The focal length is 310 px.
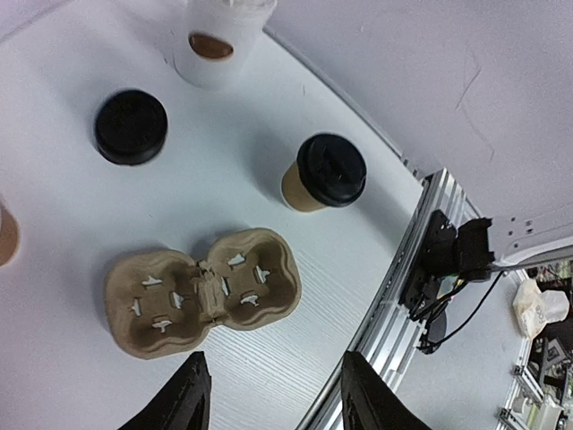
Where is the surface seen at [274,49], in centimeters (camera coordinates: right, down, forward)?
(-0.6, -27.8, 47.9)

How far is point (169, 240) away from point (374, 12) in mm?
444

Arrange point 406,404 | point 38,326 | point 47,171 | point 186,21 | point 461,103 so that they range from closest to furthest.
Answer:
point 38,326 < point 47,171 < point 186,21 < point 406,404 < point 461,103

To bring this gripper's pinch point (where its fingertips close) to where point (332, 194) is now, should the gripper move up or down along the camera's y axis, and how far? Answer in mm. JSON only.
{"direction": "up", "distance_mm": 69}

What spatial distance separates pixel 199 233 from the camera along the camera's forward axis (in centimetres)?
35.1

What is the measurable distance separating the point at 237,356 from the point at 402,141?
0.474m

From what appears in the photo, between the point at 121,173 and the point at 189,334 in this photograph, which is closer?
the point at 189,334

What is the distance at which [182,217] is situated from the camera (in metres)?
0.348

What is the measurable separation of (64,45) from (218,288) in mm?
417

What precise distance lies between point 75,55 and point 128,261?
0.318 metres

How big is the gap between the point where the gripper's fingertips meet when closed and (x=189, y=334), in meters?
0.222

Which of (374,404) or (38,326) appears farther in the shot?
(38,326)

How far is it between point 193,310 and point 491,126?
0.521 metres

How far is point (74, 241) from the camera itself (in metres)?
0.289

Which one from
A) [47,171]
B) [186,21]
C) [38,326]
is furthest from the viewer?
[186,21]

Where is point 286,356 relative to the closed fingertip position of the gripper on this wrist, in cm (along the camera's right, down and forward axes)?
(1.1, 13.0, 25.9)

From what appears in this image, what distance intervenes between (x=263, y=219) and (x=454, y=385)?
1.548 ft

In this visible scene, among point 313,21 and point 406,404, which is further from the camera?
point 313,21

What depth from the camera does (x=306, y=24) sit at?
47.0 centimetres

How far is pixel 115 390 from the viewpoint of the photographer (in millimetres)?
262

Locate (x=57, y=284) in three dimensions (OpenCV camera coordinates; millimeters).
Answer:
(-243, 82, 269)

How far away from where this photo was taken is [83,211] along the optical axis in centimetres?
30.1

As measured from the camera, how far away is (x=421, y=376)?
1.351ft

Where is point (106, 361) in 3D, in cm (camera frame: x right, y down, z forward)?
(-18.7, 16.6, 26.9)

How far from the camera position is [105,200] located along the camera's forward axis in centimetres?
31.5

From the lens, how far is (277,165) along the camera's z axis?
16.48 inches

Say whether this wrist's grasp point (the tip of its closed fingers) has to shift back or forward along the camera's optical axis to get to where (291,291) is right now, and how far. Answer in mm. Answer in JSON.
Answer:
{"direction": "forward", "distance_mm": 243}
